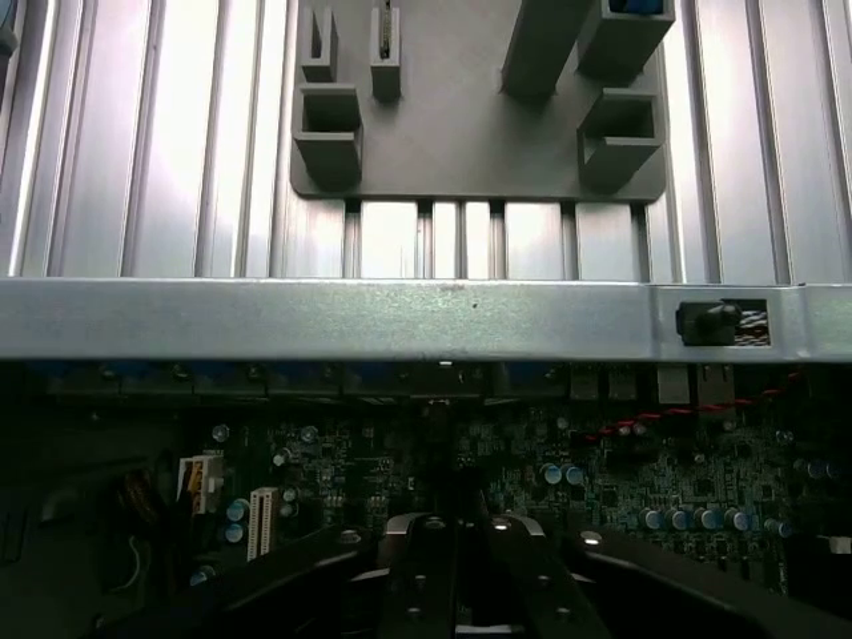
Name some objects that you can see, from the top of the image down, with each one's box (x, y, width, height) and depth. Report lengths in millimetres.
1. silver metal bar: [125, 0, 93, 277]; 283 mm
2. silver metal bar: [53, 0, 99, 277]; 281 mm
3. silver metal bar: [695, 0, 81, 285]; 293 mm
4. silver metal bar: [756, 0, 92, 284]; 295 mm
5. silver metal bar: [196, 0, 64, 277]; 287 mm
6. silver metal bar: [505, 202, 59, 79]; 289 mm
7. silver metal bar: [359, 202, 59, 76]; 285 mm
8. silver metal bar: [575, 204, 64, 77]; 290 mm
9. silver metal bar: [0, 278, 852, 85]; 104 mm
10. white connector: [177, 455, 47, 60]; 223 mm
11. blue capacitor: [542, 463, 20, 22]; 242 mm
12. blue capacitor: [563, 465, 20, 21]; 242 mm
13. white connector: [246, 487, 34, 73]; 230 mm
14. blue capacitor: [639, 509, 24, 21]; 239 mm

